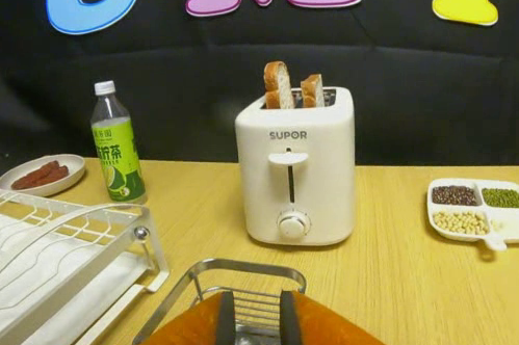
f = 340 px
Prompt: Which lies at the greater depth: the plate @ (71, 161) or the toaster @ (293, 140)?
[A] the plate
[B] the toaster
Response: A

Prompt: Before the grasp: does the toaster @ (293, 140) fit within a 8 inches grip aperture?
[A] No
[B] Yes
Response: B

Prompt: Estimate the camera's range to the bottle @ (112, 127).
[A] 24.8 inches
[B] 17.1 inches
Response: B

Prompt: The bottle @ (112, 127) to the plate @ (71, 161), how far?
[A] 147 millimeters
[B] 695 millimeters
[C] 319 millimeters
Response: C

